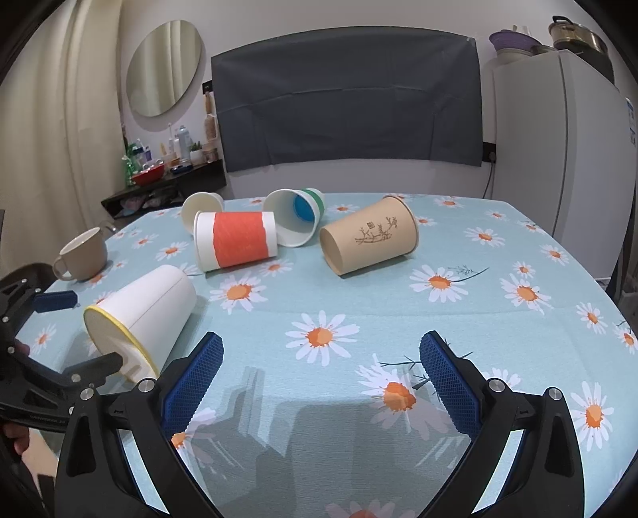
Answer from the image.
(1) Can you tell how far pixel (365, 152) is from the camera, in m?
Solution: approximately 0.907 m
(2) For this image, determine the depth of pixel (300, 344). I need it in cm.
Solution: approximately 17.8 cm
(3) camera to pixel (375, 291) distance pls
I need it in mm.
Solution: approximately 224 mm
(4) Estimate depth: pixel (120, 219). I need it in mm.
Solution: approximately 1003 mm
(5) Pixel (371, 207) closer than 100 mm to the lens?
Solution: no
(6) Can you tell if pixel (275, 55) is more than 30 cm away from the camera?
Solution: yes
